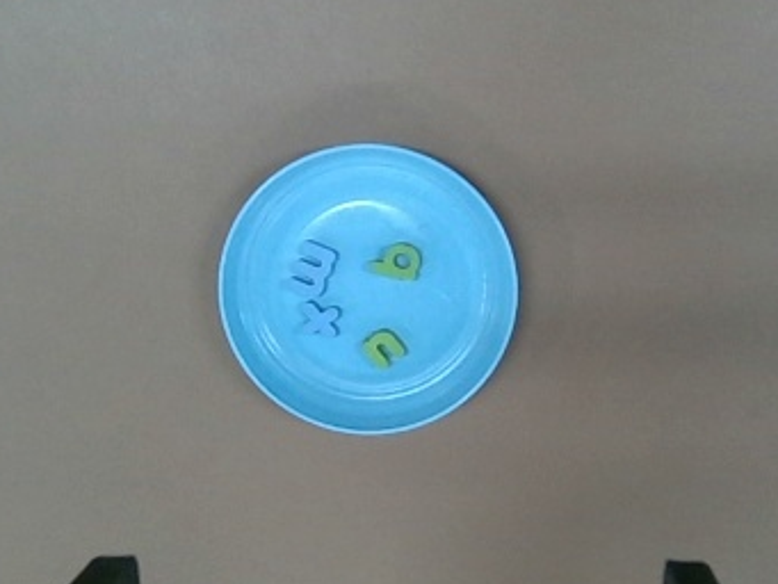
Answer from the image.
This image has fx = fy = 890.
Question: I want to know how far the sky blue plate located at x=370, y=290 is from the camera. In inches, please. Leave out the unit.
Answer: 24

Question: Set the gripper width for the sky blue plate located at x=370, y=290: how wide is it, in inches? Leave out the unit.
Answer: 8

